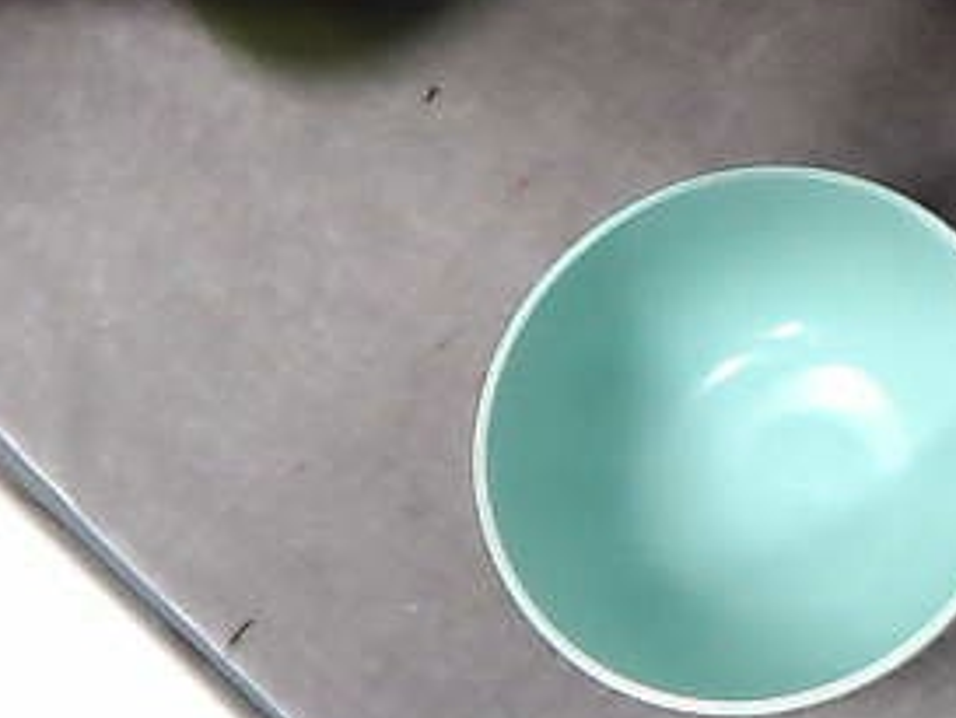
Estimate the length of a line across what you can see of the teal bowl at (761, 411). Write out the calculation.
Actual size ≈ 11.9 cm
Edges: (754, 169), (754, 712)
Size in the image = 712 - 169 = 543 px
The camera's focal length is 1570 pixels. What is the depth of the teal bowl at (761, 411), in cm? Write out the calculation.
Depth = focal length × actual size / size in the image = 1570 × 11.9 / 543 = 34.4 cm
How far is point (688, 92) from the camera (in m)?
0.423
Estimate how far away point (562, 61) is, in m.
0.438
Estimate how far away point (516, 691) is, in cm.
38.5
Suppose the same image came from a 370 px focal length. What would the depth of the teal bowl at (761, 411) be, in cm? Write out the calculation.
Depth = focal length × actual size / size in the image = 370 × 11.9 / 543 = 8.1 cm
